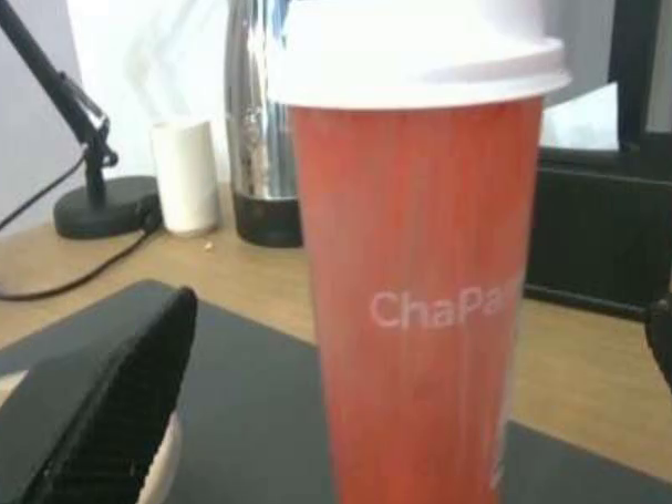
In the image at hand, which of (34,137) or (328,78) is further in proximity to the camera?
(34,137)

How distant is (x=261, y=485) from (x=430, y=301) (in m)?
0.196

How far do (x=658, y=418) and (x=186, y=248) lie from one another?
496 mm

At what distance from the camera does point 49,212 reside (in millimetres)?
1095

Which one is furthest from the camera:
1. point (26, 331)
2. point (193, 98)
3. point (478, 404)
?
point (193, 98)

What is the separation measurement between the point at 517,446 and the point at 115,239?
54.2cm

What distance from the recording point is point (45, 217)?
3.582 ft

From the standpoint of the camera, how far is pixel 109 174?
3.667 feet

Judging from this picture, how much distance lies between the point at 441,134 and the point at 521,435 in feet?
0.767

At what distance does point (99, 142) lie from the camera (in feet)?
2.387

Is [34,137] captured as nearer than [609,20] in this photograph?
No

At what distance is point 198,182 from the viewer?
646 millimetres

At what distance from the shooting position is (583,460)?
295 mm

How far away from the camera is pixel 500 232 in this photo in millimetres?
144

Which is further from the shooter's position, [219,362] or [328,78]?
[219,362]

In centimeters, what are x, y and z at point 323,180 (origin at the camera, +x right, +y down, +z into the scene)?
(-0.3, -1.4, 14.5)

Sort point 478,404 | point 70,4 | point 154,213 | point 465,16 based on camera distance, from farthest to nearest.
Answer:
point 70,4 → point 154,213 → point 478,404 → point 465,16

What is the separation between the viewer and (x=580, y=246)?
431 mm

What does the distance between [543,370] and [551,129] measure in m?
0.191

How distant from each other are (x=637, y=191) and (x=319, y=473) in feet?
0.949

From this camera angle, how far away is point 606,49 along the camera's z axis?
0.704 metres

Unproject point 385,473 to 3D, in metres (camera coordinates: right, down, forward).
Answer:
(0.016, 0.053, 0.168)

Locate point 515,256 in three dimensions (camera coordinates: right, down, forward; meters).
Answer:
(0.052, 0.001, 0.152)
